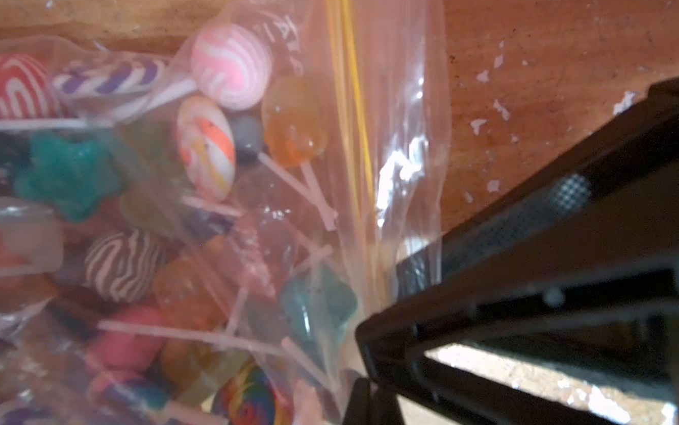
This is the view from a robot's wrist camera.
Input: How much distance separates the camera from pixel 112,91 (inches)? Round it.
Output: 5 in
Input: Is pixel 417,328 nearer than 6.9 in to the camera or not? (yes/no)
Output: yes
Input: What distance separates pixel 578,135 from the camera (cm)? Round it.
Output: 13 cm
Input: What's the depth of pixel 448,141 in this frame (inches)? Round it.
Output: 5 in
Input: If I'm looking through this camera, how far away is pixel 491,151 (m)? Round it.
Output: 0.13 m
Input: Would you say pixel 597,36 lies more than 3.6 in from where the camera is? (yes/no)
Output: yes
